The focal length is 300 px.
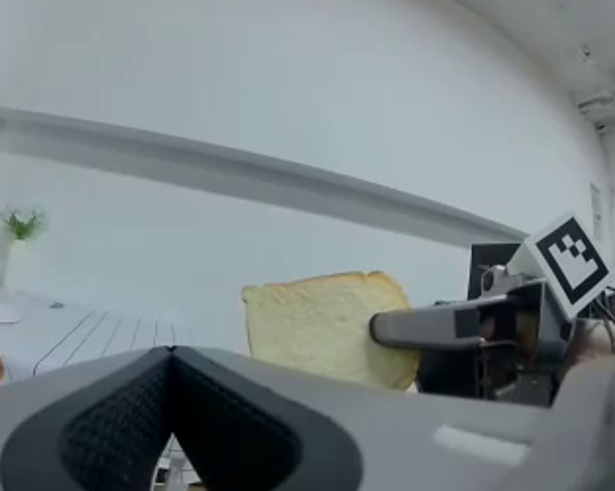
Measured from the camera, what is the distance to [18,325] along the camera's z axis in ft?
1.708

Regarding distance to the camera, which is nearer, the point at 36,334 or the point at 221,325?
the point at 36,334

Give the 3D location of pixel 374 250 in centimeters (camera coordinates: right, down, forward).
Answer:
(32.6, 2.6, 155.8)

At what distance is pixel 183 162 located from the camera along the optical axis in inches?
44.36

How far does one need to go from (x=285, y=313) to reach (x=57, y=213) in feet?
3.735

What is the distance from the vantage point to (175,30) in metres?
0.981

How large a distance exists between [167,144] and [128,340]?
2.546ft

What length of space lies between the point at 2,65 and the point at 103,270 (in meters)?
0.999

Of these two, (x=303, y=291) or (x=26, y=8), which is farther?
(x=26, y=8)

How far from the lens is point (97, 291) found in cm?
95.2

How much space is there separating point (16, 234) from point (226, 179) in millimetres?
900

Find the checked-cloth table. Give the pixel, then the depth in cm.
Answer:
(71,336), 60.7 cm

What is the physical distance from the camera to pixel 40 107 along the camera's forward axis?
709 mm

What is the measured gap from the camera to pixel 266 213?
4.248 ft

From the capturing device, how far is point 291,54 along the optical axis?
123.4 centimetres

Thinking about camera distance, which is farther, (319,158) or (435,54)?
(435,54)

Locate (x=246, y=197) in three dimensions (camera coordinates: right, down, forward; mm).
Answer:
(-252, -205, 1255)

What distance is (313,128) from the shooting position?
49.20 inches
